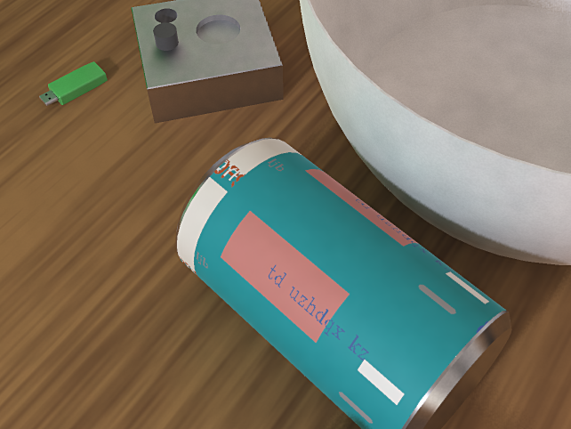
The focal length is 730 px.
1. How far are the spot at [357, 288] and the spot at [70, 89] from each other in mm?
214mm.
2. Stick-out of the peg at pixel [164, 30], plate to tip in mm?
8mm.
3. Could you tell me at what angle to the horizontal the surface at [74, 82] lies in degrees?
1°.
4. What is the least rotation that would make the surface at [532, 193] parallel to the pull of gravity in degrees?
4°.
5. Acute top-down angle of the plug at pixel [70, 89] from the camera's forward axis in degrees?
51°.
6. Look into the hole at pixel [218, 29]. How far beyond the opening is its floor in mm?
4mm.
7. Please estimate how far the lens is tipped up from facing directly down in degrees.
35°.
